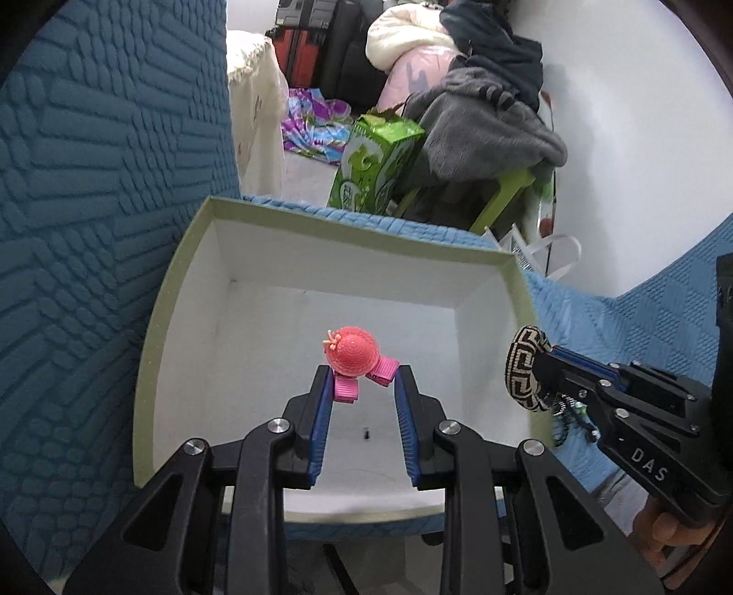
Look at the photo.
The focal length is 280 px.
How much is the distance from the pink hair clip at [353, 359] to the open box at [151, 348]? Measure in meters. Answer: 0.103 m.
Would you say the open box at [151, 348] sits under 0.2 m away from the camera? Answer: Yes.
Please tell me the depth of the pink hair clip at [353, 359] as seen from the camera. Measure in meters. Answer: 0.117 m.
